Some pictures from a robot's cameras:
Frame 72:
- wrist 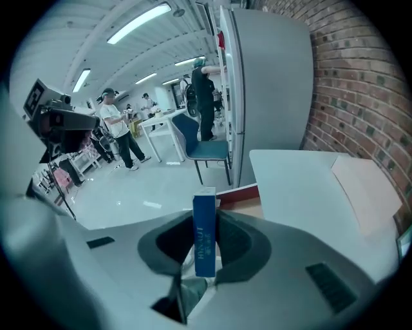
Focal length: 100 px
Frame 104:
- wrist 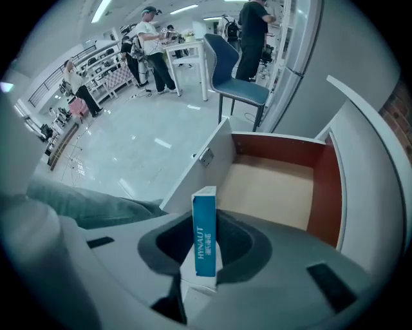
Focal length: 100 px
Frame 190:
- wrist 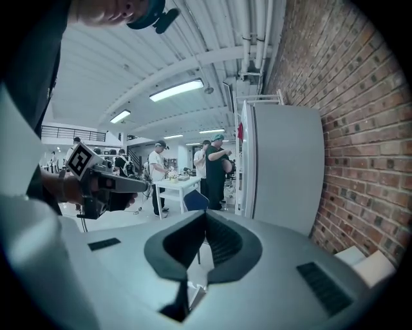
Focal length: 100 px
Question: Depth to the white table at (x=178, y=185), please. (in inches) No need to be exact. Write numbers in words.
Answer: fifty-five inches

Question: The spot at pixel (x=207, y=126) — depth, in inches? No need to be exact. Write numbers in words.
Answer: one hundred sixty-two inches

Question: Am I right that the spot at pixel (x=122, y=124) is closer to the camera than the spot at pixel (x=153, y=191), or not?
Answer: no

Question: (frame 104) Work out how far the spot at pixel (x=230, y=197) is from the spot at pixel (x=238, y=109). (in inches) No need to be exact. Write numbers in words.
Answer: forty-seven inches

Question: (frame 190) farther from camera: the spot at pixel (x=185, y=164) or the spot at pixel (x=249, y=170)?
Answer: the spot at pixel (x=185, y=164)

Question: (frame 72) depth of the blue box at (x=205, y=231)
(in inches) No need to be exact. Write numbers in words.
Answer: three inches

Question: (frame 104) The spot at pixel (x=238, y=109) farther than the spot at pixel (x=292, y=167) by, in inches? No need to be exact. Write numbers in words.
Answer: thirty-four inches

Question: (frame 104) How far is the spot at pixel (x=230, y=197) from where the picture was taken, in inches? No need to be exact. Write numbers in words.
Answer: eleven inches

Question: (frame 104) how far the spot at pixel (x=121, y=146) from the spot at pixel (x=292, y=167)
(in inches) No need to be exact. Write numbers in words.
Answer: fifty-nine inches

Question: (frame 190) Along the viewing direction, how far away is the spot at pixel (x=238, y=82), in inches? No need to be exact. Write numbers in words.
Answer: fifty-five inches

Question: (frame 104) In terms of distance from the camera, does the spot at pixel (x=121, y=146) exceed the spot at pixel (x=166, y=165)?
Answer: yes

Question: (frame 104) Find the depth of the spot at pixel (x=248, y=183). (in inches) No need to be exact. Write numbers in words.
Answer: eleven inches

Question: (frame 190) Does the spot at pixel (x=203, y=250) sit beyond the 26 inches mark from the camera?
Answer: yes

